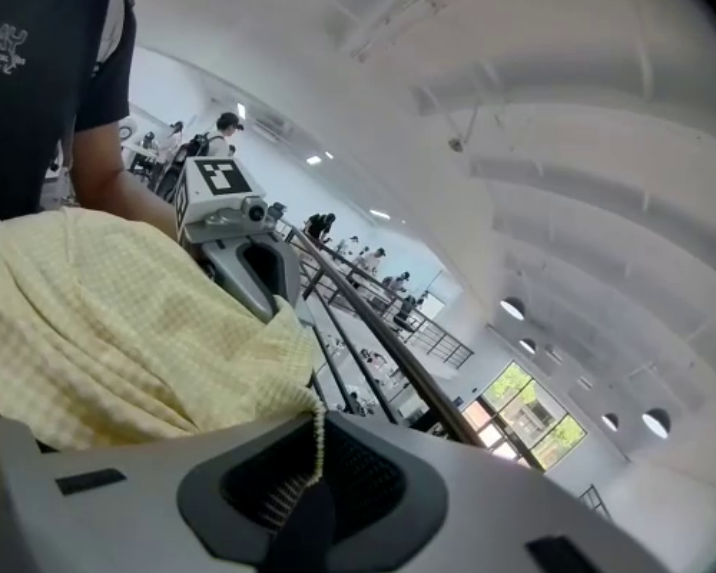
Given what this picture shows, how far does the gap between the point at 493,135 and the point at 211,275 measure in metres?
3.894

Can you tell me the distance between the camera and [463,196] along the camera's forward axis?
412.5 cm

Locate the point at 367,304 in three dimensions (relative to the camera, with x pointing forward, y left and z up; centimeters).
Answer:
(134.8, -5.9, -11.0)

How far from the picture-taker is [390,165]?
3.508 meters

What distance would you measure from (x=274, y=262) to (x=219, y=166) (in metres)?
0.146

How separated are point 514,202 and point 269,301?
4717mm

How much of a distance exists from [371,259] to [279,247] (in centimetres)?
540.7

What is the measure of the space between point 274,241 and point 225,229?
0.210 feet

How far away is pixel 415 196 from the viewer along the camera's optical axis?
12.989 feet

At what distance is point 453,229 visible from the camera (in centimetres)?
454.4

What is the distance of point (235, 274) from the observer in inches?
7.89

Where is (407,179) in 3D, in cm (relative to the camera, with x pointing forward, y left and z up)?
(372.8, -90.8, 189.8)

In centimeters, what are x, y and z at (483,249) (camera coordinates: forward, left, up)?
(504.2, -305.2, 91.5)

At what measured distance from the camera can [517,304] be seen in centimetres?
413.9

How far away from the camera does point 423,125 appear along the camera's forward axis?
3.151 meters

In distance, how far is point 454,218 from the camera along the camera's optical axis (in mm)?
4392

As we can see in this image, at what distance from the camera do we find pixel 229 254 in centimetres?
21.1

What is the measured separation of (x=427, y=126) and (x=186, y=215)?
4154 millimetres
